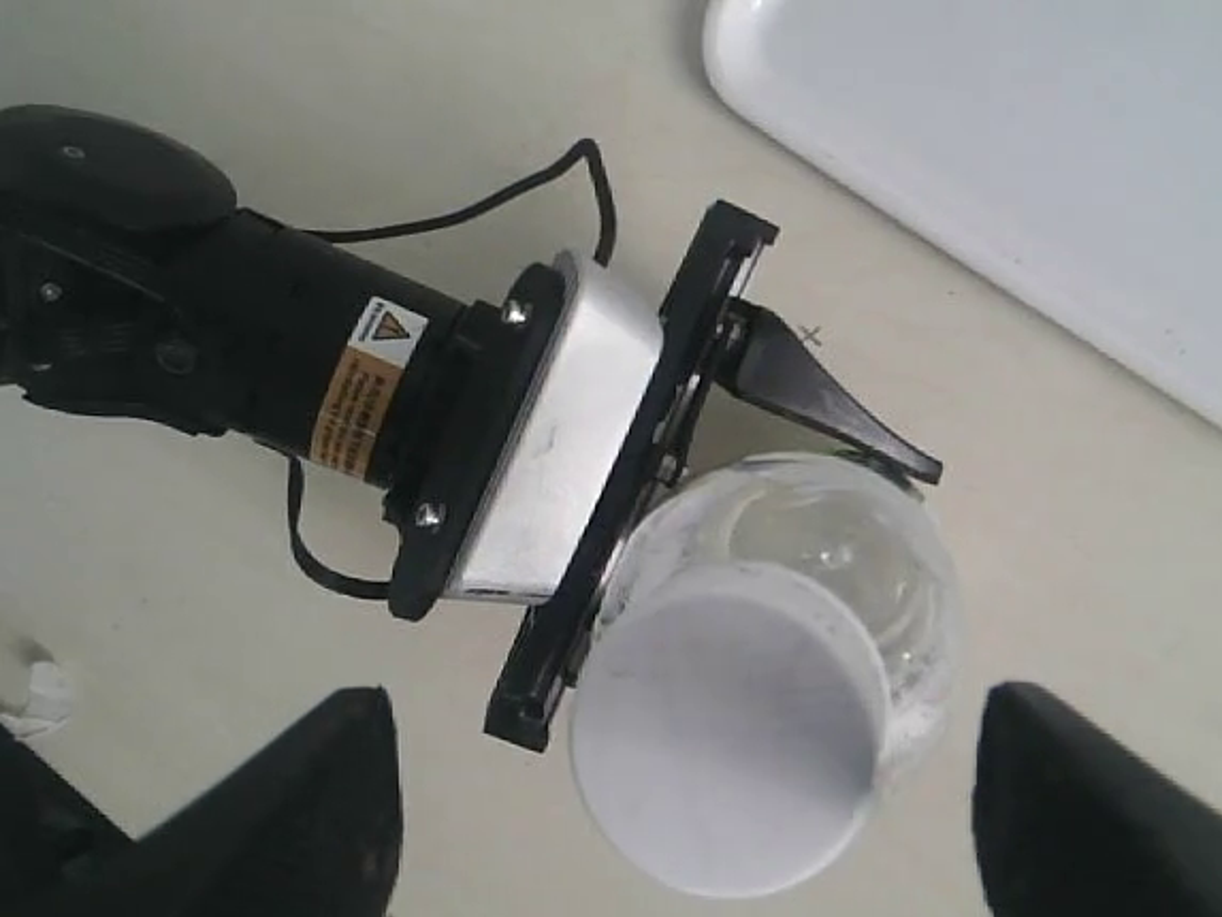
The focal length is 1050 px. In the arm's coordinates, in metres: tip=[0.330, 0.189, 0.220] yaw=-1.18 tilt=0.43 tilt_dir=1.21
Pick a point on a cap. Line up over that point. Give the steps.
Cap: pixel (730, 743)
Where the gripper would land: (711, 747)
Offset right in the image ~ 0.002 m
Offset up in the image ~ 0.000 m
Image right, in the arm's axes = (cos(yaw), sin(yaw)) = (cos(-1.18), sin(-1.18)) = (0.381, -0.925)
Image up, in the arm's axes = (-sin(yaw), cos(yaw)) = (0.925, 0.381)
Move = offset right * image right + offset up * image up = 0.002 * (0.381, -0.925) + 0.000 * (0.925, 0.381) = (0.001, -0.002) m
Target = tip + move = (0.330, 0.189) + (0.001, -0.002) = (0.331, 0.187) m
Distance to move = sqrt(0.001**2 + (-0.002)**2) = 0.002 m
Lined up already (within 0.02 m)? 0.002 < 0.02, so yes
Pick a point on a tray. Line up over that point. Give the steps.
Tray: pixel (1110, 192)
Where the gripper would land: (711, 747)
Offset right in the image ~ 0.058 m
Offset up in the image ~ 0.110 m
Image right, in the arm's axes = (cos(yaw), sin(yaw)) = (cos(-1.18), sin(-1.18)) = (0.381, -0.925)
Image up, in the arm's axes = (-sin(yaw), cos(yaw)) = (0.925, 0.381)
Move = offset right * image right + offset up * image up = 0.058 * (0.381, -0.925) + 0.110 * (0.925, 0.381) = (0.124, -0.012) m
Target = tip + move = (0.330, 0.189) + (0.124, -0.012) = (0.454, 0.177) m
Distance to move = sqrt(0.124**2 + (-0.012)**2) = 0.125 m
Lined up already (within 0.02 m)? 0.125 >= 0.02, so no
